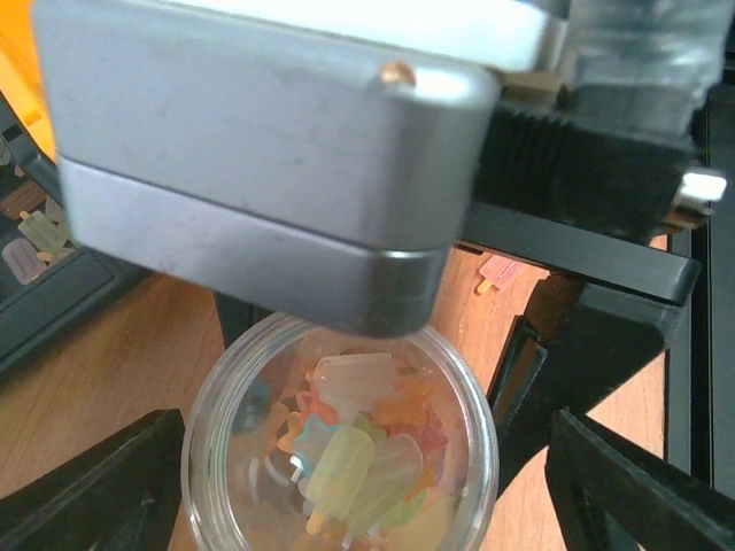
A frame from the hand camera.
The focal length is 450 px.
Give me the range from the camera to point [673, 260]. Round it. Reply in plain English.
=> The camera is separated from point [673, 260] by 3 inches.
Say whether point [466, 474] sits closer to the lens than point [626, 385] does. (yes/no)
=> yes
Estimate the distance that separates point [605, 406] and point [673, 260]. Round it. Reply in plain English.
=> In the real scene, point [605, 406] and point [673, 260] are separated by 6 inches, point to point.
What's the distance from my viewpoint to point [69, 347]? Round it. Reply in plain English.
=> The depth of point [69, 347] is 9 inches.
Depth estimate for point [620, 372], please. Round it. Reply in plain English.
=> Point [620, 372] is at a depth of 4 inches.
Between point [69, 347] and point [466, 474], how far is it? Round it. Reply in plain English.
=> The real-world distance between point [466, 474] and point [69, 347] is approximately 9 inches.
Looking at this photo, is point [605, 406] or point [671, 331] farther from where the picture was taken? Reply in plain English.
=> Of point [605, 406] and point [671, 331], the more remote from the camera is point [605, 406].
